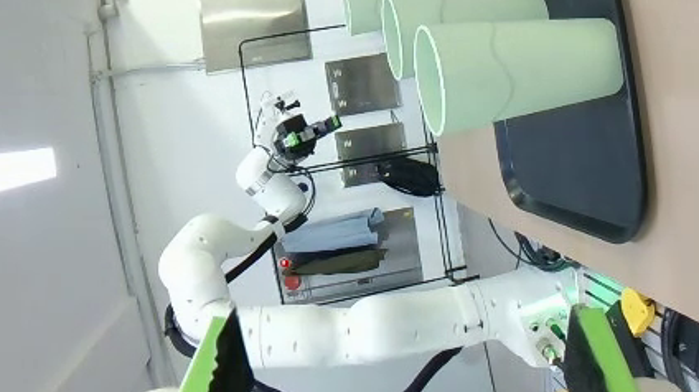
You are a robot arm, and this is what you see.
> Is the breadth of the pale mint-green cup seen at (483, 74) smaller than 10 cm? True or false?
true
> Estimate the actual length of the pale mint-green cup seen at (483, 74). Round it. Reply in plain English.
Roughly 17 cm at its longest.
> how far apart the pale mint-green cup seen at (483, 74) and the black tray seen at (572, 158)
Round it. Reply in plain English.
About 21 cm, straight-line.
